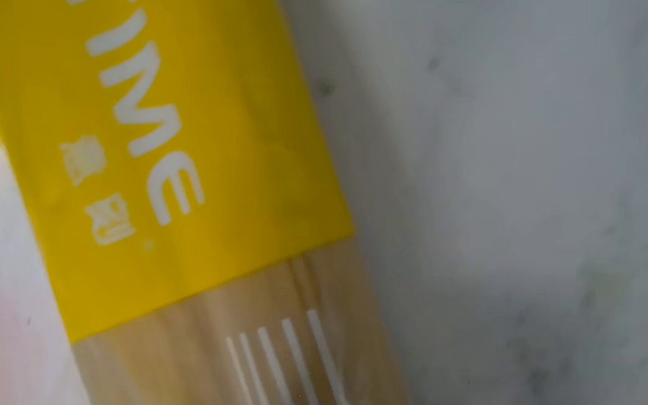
Work out how far point (147, 143) is from point (249, 51). [centimeters] Tell me briefly. Roughly 2.9 cm.
checking depth order, point (35, 329) or point (487, 20) nearer the camera? Tell me briefly. point (487, 20)
How far away from the viewer does point (249, 51) sit? [centimeters] Tell me briefly. Close to 9.4 cm.
